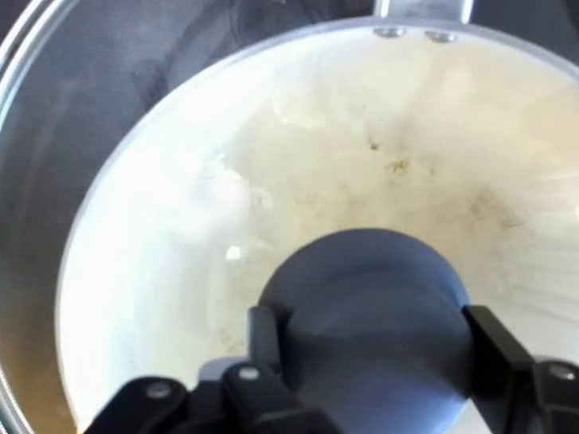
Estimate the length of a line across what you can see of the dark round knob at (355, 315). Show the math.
Real size ≈ 6.0 cm
Edges: (289, 258), (462, 408)
Size in the image = sqrt((462 - 289)^2 + (408 - 258)^2) = 229 px
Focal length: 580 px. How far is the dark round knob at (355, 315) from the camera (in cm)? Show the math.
Distance from the camera = focal length * real size / size in the image = 580 * 6.0 / 229 = 15.2 cm
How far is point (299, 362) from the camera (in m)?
0.149
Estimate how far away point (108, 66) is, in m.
0.281
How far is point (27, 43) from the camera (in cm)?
18.1
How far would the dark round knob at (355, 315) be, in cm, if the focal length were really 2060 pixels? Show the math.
Distance from the camera = focal length * real size / size in the image = 2060 * 6.0 / 229 = 54.0 cm
